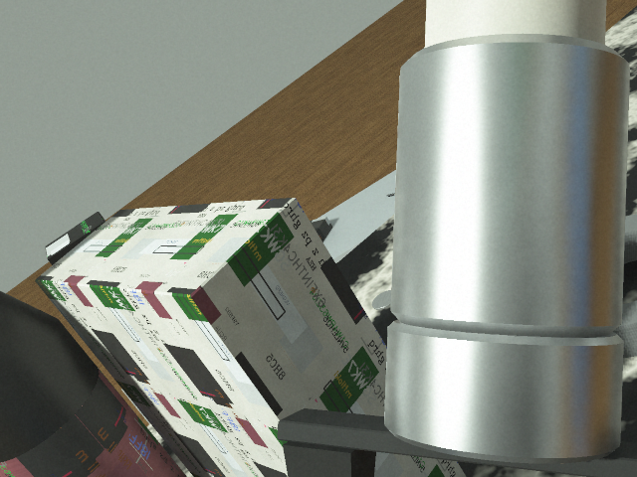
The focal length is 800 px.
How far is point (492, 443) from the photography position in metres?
0.20

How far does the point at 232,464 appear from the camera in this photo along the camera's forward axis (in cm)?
42.7

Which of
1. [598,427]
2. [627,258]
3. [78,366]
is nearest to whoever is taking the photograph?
[598,427]

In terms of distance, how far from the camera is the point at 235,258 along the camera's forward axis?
1.059 feet

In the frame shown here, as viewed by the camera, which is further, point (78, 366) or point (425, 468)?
point (78, 366)

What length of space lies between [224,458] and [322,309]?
128 millimetres

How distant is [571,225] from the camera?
0.652 ft

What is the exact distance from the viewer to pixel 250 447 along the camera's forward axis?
387 millimetres

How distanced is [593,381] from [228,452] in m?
0.26

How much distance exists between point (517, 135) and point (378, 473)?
22.2 centimetres

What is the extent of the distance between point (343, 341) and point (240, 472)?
0.12m

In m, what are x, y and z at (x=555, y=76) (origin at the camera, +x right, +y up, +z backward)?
(0.059, 0.040, -0.198)

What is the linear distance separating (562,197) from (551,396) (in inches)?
1.93

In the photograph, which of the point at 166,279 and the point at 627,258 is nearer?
the point at 166,279

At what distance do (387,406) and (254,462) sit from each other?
0.638 ft

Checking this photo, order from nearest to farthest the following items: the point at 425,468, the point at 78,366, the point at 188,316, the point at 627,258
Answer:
the point at 188,316 → the point at 425,468 → the point at 78,366 → the point at 627,258

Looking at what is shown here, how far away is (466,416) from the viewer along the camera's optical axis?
199 millimetres

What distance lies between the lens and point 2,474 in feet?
1.41

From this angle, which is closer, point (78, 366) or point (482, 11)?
point (482, 11)

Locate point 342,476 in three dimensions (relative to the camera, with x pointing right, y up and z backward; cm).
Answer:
(0.7, -6.8, -22.6)

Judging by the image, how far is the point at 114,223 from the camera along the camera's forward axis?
0.45 m

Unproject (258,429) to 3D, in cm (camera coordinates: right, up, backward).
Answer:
(-2.7, -8.7, -36.2)

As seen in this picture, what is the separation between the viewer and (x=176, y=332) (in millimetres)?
347
